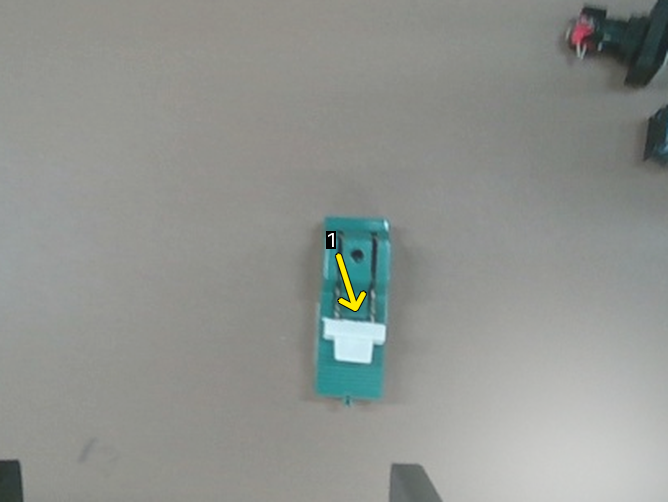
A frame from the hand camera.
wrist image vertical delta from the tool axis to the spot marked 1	Up by 0.01 meters.
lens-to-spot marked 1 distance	0.41 meters.
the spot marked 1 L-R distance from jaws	Right by 0.08 meters.
